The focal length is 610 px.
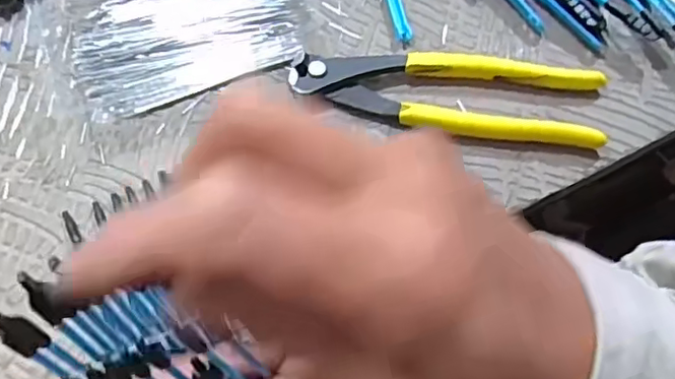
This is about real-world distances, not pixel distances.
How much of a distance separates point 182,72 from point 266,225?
0.26m

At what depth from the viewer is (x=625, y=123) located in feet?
1.03

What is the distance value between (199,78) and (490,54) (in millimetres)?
167

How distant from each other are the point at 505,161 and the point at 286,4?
0.528ft

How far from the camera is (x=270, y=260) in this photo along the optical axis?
0.12 meters

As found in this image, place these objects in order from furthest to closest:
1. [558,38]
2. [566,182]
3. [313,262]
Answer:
[558,38], [566,182], [313,262]

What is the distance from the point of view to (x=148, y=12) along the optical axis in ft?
1.22

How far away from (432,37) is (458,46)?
0.051 ft

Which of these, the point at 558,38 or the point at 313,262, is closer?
the point at 313,262

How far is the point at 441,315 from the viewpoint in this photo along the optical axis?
0.13 metres

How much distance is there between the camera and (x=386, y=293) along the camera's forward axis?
4.81 inches

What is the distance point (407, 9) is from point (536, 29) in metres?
0.08

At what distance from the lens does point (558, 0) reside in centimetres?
33.2

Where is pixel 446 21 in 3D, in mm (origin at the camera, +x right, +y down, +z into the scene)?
(64, -98, 353)

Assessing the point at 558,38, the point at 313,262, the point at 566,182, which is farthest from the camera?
the point at 558,38

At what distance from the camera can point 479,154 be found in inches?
12.36

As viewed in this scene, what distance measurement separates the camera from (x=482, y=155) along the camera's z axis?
314 mm

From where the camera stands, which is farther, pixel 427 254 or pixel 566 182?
pixel 566 182

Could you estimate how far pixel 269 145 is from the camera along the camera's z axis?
0.435ft

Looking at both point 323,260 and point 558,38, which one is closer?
point 323,260

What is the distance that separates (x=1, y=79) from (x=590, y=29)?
0.34 metres

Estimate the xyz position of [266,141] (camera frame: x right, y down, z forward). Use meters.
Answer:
(-0.015, -0.010, 0.133)

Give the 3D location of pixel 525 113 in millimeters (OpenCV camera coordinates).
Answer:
(102, -41, 326)
